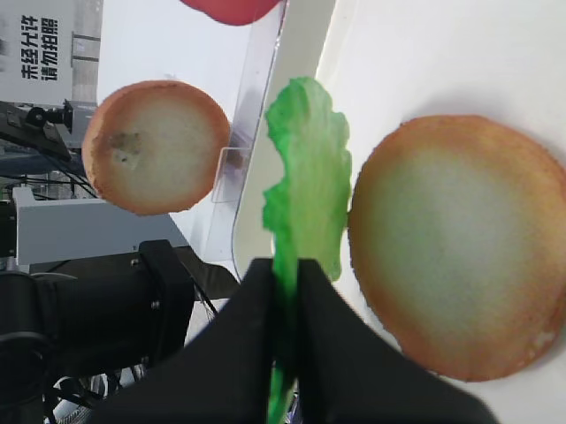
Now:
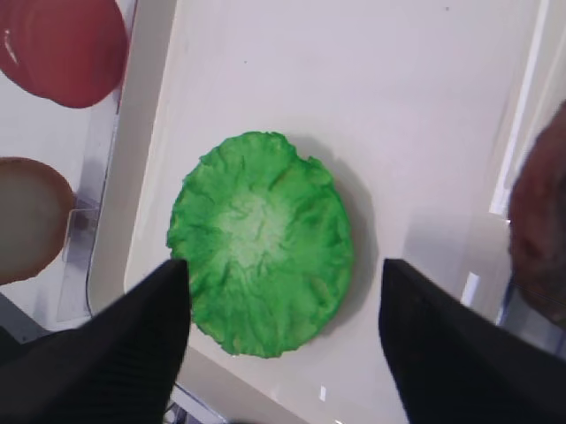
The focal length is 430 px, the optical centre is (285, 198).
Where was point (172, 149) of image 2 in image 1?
[339, 84]
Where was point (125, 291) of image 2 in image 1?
[270, 242]
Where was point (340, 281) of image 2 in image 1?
out of view
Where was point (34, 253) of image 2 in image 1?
[188, 186]
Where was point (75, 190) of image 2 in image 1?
[231, 121]
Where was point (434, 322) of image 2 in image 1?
on the gripper
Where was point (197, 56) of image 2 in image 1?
out of view
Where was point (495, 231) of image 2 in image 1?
out of view
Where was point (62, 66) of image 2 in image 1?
out of view
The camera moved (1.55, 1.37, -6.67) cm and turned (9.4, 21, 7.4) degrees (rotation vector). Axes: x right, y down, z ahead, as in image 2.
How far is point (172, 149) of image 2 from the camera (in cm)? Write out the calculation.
Match in image 1: (339, 84)
Lens distortion: small
Corrected for the turn = (339, 84) rotated by (-9.4, -21, -7.4) degrees = (169, 160)
Shift in y = 160 - 149 = 11 px
Pixels from centre = 160 - 198 = -38 px
Depth = (focal length * move down - pixels from centre * move ahead) / shift = (430 * 1.37 - (-38) * (-6.67)) / 11 = (589.1 - 253.46) / 11 = 335.64 / 11 = 30.5 cm
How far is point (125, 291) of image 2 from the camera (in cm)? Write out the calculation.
Match in image 1: (270, 242)
Lens distortion: small
Corrected for the turn = (270, 242) rotated by (-9.4, -21, -7.4) degrees = (111, 336)
Shift in y = 336 - 291 = 45 px
Pixels from centre = 336 - 198 = 138 px
Depth = (focal length * move down - pixels from centre * move ahead) / shift = (430 * 1.37 - 138 * (-6.67)) / 45 = (589.1 - (-920.46)) / 45 = 1509.56 / 45 = 33.5 cm
